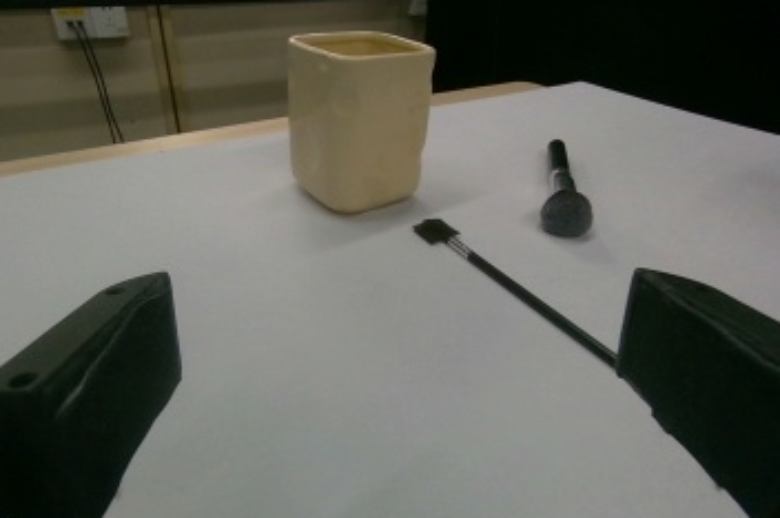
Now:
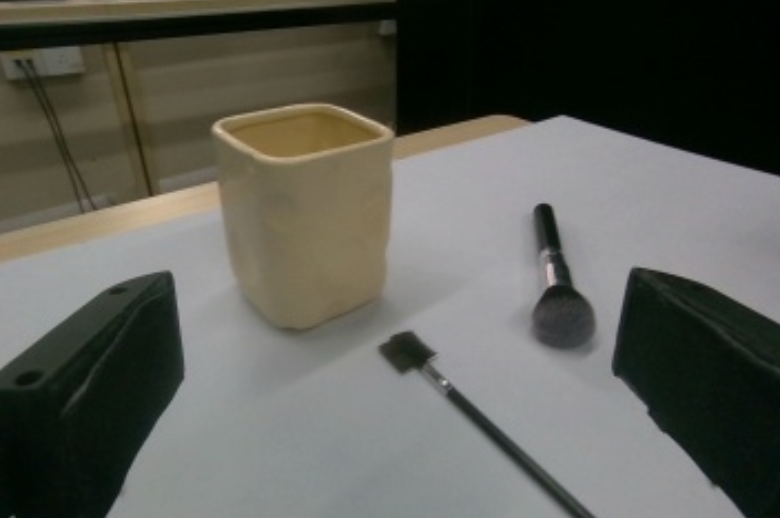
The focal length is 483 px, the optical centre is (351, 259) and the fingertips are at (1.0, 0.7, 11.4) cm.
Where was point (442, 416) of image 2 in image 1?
[464, 271]
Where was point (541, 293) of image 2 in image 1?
[549, 196]
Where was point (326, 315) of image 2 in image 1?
[371, 203]
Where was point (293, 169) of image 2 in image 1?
[360, 65]
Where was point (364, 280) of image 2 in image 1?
[404, 175]
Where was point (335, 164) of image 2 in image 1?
[392, 67]
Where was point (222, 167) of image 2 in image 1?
[295, 70]
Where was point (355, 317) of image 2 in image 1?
[393, 209]
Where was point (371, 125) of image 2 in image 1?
[416, 45]
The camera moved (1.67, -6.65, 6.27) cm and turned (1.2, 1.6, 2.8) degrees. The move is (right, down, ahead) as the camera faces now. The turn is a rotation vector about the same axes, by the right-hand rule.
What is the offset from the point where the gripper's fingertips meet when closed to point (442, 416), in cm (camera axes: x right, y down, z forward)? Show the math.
Same point in image 1: (464, 271)
Lens distortion: small
With the camera's turn undone = (464, 271) rotated by (-1.2, -1.6, -2.8) degrees = (451, 276)
Shift in y = 276 − 416 = -140 px
Pixels from centre = 276 − 259 = 17 px
Depth = (focal length × move down − pixels from centre × move ahead) / shift = (483 × (-6.65) − 17 × 6.27) / (-140) = (-3211.95 − 106.59) / (-140) = -3318.54 / (-140) = 23.7 cm
Right of the camera = (x − centre x) × depth / focal length = (442 − 351) × 23.7 / 483 = 4.5 cm
Down from the camera = (y − centre y) × depth / focal length = (416 − 259) × 23.7 / 483 = 7.7 cm
From the fingertips = (right, down, depth) − fingertips = (4.5, 7.7, 23.7) − (1.0, 0.7, 11.4) = (3.5, 7.0, 12.3) cm
Would closing now pinch that exact spot? no
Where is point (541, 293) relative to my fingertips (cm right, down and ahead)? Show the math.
Same point in image 1: (549, 196)
Lens distortion: small
With the camera's turn undone = (549, 196) rotated by (-1.2, -1.6, -2.8) degrees = (530, 198)
Shift in y = 198 − 293 = -95 px
Pixels from centre = 198 − 259 = -61 px
Depth = (focal length × move down − pixels from centre × move ahead) / shift = (483 × (-6.65) − (-61) × 6.27) / (-95) = (-3211.95 − (-382.47)) / (-95) = -2829.48 / (-95) = 29.8 cm
Right of the camera = (x − centre x) × depth / focal length = (541 − 351) × 29.8 / 483 = 11.7 cm
Down from the camera = (y − centre y) × depth / focal length = (293 − 259) × 29.8 / 483 = 2.1 cm
From the fingertips = (right, down, depth) − fingertips = (11.7, 2.1, 29.8) − (1.0, 0.7, 11.4) = (10.7, 1.4, 18.4) cm
Would closing now pinch that exact spot? no
